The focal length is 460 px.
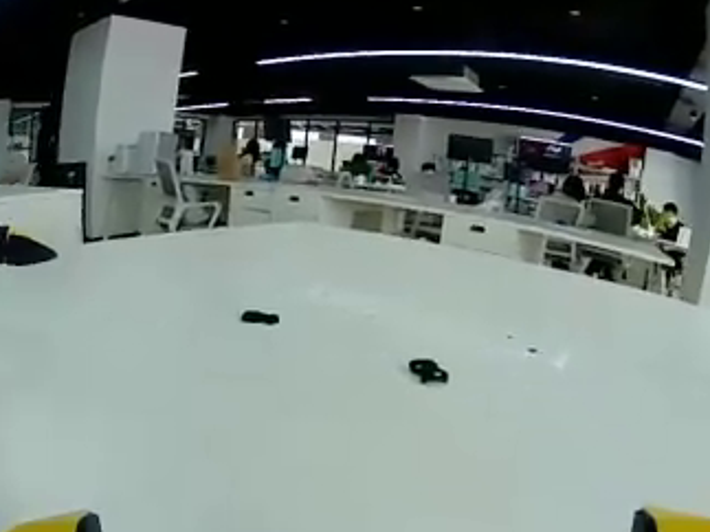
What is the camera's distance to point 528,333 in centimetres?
43.7

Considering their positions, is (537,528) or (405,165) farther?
(405,165)

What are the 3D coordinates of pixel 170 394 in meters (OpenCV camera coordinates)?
(-0.112, 0.075, 0.256)

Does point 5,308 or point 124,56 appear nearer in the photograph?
point 5,308

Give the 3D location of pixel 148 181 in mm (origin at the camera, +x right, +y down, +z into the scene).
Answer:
(-1731, -747, 3607)

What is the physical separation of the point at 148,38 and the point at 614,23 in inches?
174.18

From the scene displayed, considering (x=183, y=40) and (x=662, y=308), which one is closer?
(x=662, y=308)

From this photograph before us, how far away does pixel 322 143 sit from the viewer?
191.13 inches

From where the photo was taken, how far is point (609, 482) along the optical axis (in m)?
0.199

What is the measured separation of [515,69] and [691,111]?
1.926 m

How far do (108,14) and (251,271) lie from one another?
16.223ft

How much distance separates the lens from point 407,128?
4.691 metres

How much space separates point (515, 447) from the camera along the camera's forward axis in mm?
233

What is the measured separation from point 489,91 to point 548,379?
517.5cm

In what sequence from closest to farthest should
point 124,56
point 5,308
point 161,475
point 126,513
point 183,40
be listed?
point 126,513, point 161,475, point 5,308, point 124,56, point 183,40

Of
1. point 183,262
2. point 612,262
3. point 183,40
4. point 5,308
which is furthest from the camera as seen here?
point 183,40

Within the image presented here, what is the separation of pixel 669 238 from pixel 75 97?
601.3cm

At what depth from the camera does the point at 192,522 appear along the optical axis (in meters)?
0.156

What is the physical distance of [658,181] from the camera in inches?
179.16

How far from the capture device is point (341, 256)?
2.416ft

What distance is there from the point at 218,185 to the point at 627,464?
10.585 feet

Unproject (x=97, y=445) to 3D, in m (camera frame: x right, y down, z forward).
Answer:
(-0.130, 0.086, 0.194)

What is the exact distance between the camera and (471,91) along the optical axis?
15.653ft
